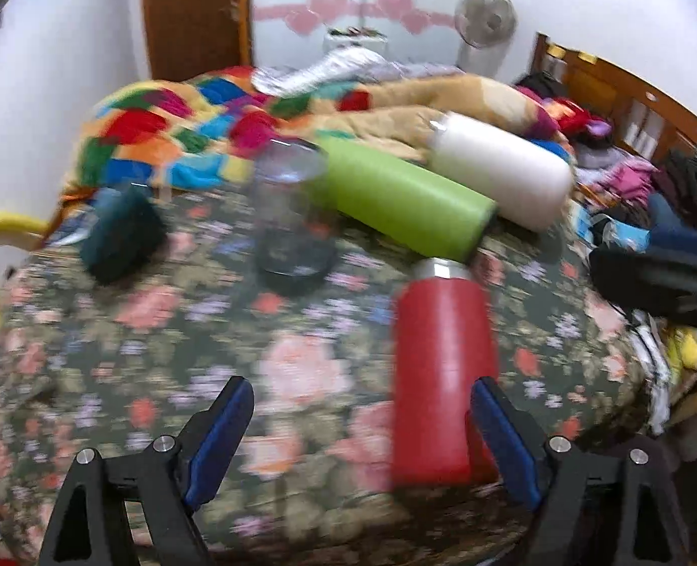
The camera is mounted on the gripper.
**Question:** what depth is the floral cloth seen at (159, 336) at
**Answer:** ~0.206m

**Question:** In three-dimensional space, how far apart are the red cup seen at (439, 376) and the floral cloth seen at (159, 336)?
**Answer:** ~0.202m

**Question:** Say whether the spot at pixel (324, 362) sits closer to the lens than the red cup seen at (439, 376) does.
**Answer:** No

**Question:** the spot at pixel (336, 410) vs the spot at pixel (213, 319), which is further away
**Answer:** The spot at pixel (213, 319)

**Question:** What's the z-distance of the spot at pixel (186, 118) from the camera?
**Answer:** ~0.648m

**Question:** Give the depth of the spot at pixel (274, 399) relative to the camera.
**Answer:** ~0.181m

**Question:** what depth is the spot at pixel (341, 95) at
**Answer:** ~0.679m

**Question:** Depth estimate for the spot at pixel (221, 358), please.
**Answer:** ~0.197m

